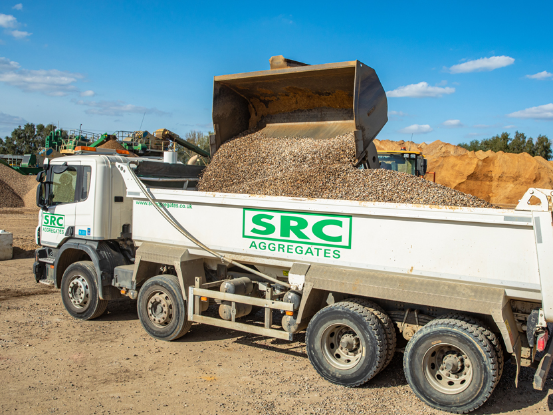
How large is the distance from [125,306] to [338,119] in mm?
4447

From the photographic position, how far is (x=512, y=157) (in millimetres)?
26168

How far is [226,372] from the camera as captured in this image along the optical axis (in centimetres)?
494

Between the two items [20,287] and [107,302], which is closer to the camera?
[107,302]

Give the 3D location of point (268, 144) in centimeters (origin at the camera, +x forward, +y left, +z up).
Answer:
(677, 12, 90)

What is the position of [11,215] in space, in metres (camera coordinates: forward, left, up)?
(20.89, 11.57, -0.36)

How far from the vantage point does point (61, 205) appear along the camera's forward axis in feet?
22.6

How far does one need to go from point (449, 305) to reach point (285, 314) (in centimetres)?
174

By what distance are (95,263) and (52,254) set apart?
1.15 metres

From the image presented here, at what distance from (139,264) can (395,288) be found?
11.1 ft

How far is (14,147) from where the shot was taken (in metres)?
56.3

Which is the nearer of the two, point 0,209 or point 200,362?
point 200,362

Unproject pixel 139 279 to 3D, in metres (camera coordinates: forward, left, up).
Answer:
(6.18, 1.78, -0.94)

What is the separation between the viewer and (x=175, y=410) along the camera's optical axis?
13.4ft

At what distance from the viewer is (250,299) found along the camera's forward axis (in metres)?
5.09

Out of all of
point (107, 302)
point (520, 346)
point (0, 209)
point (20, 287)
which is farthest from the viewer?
point (0, 209)

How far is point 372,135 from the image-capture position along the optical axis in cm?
648

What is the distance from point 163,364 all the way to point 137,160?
9.41ft

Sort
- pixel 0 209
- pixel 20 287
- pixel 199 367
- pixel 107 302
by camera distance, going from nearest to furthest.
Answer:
pixel 199 367, pixel 107 302, pixel 20 287, pixel 0 209

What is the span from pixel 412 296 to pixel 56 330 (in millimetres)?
4723

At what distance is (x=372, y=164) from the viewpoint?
260 inches

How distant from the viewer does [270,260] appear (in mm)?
5088
